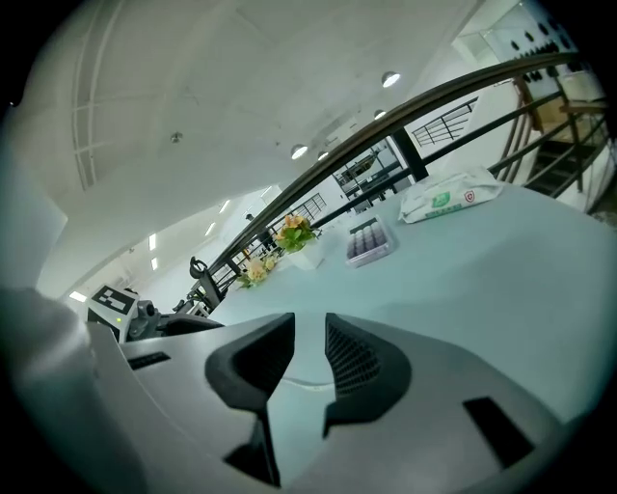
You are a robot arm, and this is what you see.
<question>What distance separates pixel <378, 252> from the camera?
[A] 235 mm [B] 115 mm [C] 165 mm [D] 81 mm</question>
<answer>[A] 235 mm</answer>
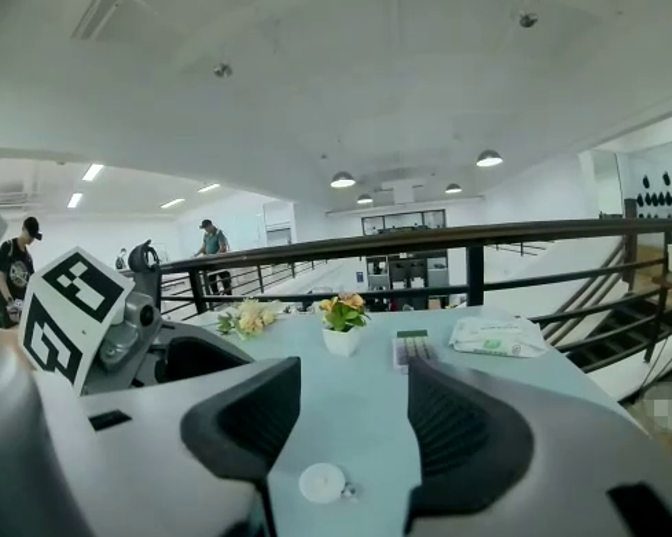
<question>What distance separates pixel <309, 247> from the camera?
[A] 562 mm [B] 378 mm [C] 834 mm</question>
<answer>[C] 834 mm</answer>
